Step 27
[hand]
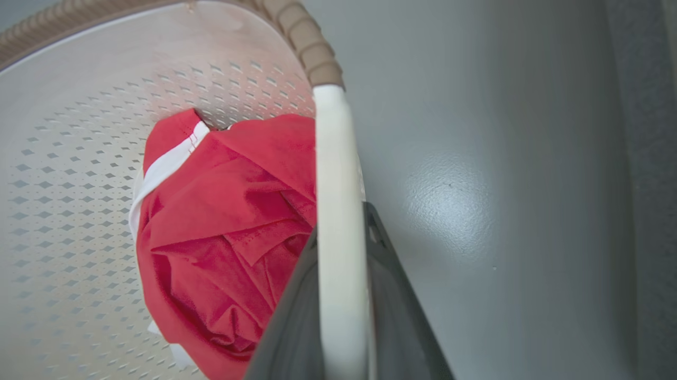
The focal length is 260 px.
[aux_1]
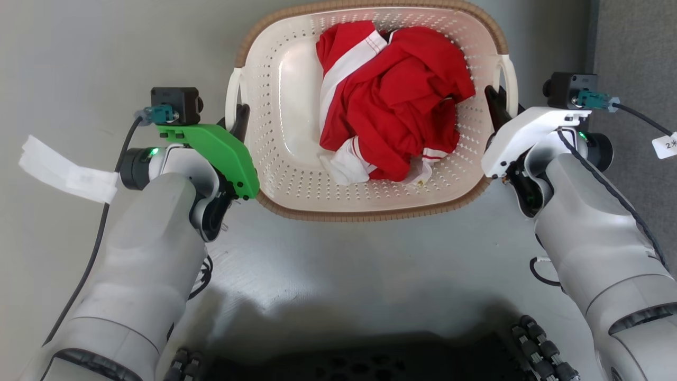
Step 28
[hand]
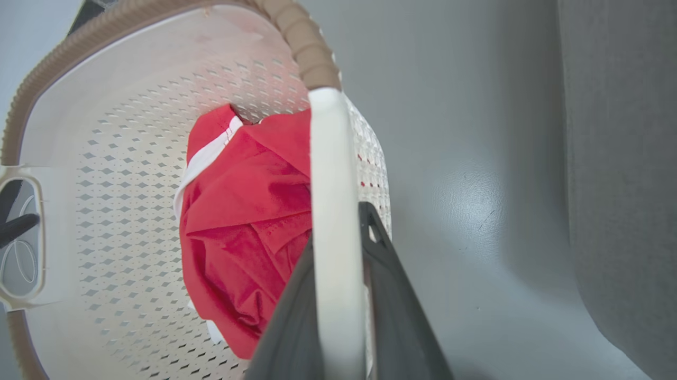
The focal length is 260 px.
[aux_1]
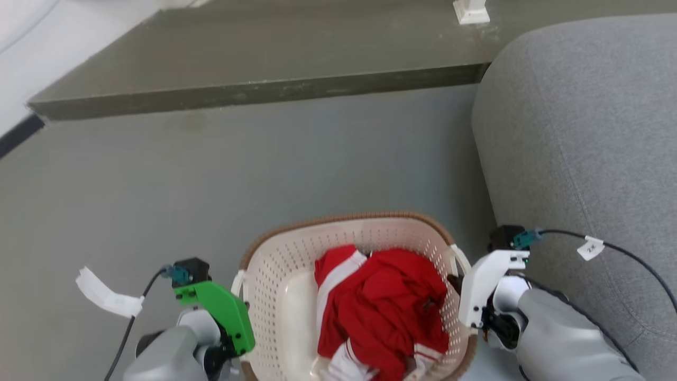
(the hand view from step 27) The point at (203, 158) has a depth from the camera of 166mm.
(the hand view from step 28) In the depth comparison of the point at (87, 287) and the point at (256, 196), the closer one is the point at (256, 196).
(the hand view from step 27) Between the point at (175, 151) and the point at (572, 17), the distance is 299mm.
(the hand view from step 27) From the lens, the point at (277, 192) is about 155mm away.
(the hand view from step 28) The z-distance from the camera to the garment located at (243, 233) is 168mm.
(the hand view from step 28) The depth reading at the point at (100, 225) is 201mm.
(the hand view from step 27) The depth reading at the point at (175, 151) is 181mm.
